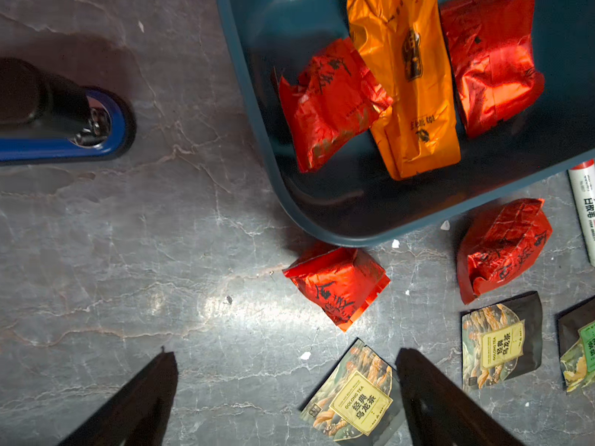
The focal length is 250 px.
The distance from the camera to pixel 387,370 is 23 cm.
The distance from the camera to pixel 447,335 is 24 cm.
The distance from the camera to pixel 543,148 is 18 cm.
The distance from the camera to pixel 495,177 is 16 cm.
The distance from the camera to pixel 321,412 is 22 cm.
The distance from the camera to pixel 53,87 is 11 cm.
